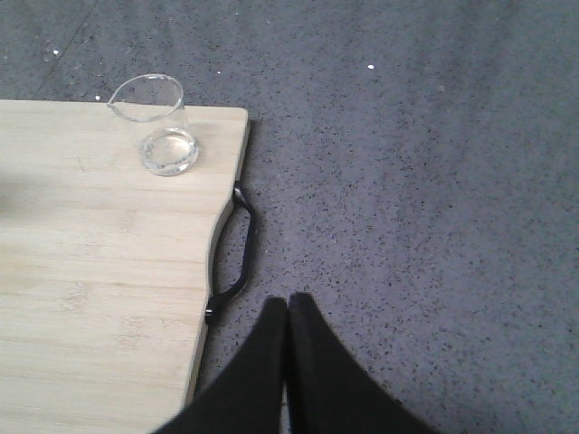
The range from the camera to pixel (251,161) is 0.37 m.
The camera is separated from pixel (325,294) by 0.30 m.
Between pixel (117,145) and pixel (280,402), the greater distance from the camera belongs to pixel (117,145).
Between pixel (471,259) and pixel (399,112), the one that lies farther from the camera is pixel (399,112).
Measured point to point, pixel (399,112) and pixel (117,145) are 0.25 m apart.
